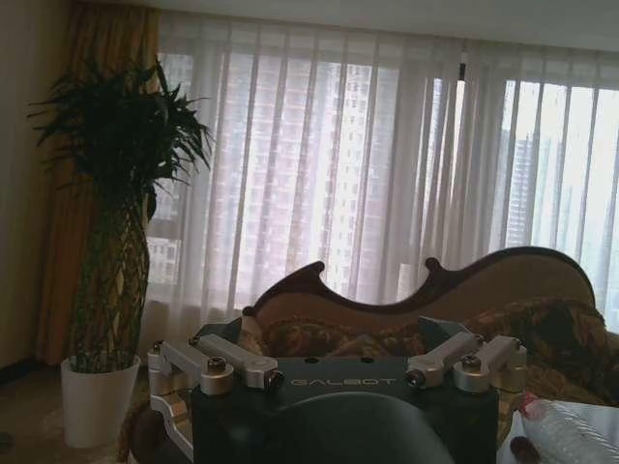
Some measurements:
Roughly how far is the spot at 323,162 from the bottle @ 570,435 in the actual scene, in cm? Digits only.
212.6
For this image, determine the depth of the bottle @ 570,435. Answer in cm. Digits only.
39.8
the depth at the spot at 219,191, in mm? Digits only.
2421
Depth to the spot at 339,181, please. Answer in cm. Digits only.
240.6
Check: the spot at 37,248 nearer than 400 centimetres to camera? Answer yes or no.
Yes
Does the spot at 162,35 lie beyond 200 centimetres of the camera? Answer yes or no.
Yes
